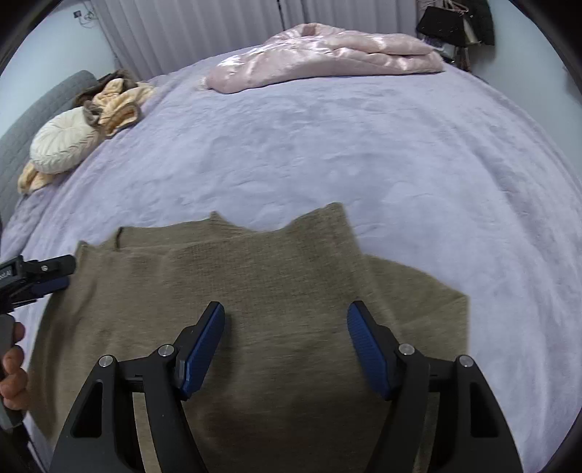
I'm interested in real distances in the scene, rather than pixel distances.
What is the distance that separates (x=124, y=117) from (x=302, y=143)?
599 millimetres

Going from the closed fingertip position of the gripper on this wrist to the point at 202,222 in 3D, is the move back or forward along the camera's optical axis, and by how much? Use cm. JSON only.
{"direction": "forward", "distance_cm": 4.6}

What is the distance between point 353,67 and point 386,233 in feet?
1.265

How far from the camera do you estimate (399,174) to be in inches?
6.50

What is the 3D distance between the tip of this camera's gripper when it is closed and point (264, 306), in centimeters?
1.3

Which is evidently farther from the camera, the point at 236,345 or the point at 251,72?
the point at 251,72

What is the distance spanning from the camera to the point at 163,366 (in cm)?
6.2

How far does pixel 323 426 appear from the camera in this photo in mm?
84

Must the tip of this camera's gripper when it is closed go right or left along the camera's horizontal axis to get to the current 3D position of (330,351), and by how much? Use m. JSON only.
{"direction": "right", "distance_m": 0.023}

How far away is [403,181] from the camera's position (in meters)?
0.161

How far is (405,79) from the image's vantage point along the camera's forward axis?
0.305 meters

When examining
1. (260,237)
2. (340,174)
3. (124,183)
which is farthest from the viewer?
(124,183)

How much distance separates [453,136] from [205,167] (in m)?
0.289

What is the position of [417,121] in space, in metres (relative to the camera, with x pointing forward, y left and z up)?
(0.202, -0.160, 0.151)

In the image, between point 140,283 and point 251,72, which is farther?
point 251,72

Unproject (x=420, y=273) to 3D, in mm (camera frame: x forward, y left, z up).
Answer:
(117, -82, -16)

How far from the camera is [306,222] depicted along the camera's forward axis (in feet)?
0.455

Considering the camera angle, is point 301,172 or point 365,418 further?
point 301,172

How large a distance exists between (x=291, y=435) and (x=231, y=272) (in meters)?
0.106

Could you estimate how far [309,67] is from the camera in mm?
324

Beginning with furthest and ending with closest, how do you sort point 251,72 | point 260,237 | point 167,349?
point 251,72, point 260,237, point 167,349

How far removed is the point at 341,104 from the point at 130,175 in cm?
31.9

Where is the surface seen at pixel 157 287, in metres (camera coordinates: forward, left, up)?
(0.151, 0.099, -0.031)

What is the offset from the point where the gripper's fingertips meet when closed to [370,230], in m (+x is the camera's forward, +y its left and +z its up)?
(0.016, -0.058, 0.048)

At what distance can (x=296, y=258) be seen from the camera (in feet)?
0.449

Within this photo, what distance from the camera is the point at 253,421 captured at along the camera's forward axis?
0.090 m

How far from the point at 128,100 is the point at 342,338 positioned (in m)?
0.826
